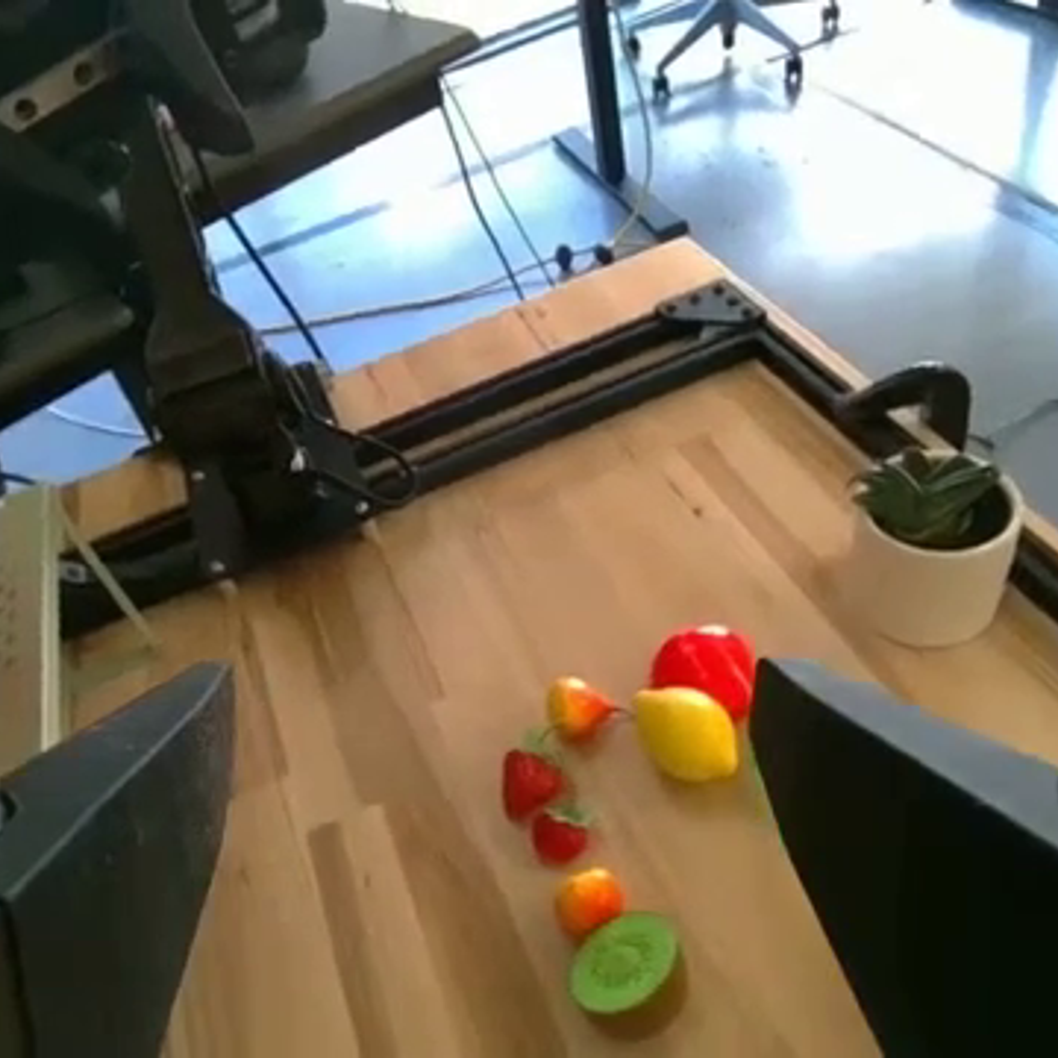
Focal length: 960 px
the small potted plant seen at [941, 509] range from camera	46 cm.
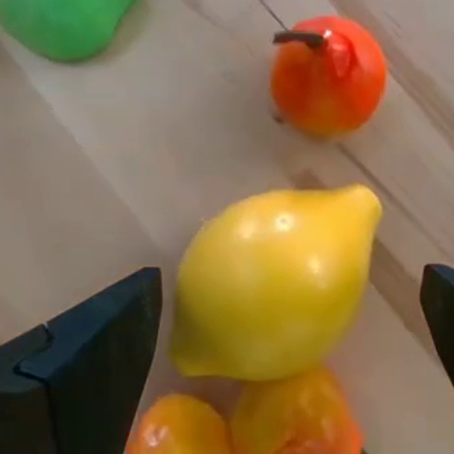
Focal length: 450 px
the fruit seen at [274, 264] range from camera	10 cm.
